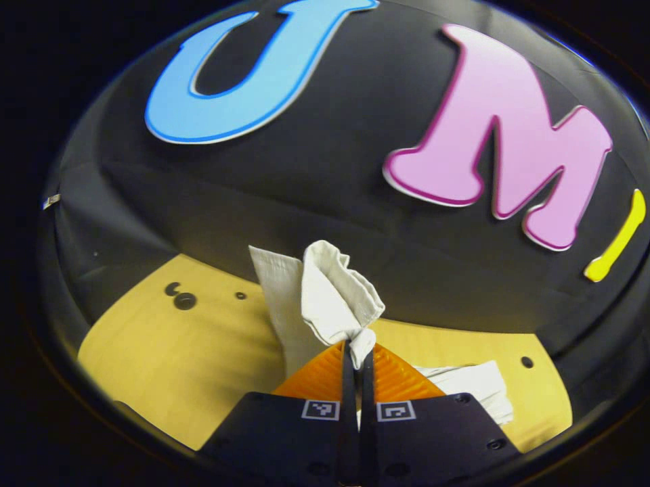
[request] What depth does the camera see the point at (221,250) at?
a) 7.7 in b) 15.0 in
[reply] b)
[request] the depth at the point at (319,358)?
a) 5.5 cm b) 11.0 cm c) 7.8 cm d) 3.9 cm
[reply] b)
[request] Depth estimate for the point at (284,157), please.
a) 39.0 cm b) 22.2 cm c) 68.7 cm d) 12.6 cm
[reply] b)
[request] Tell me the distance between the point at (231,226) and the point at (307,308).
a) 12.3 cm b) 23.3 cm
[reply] b)
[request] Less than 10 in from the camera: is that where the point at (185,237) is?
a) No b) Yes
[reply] a)
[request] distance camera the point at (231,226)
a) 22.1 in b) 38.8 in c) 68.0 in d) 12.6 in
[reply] d)
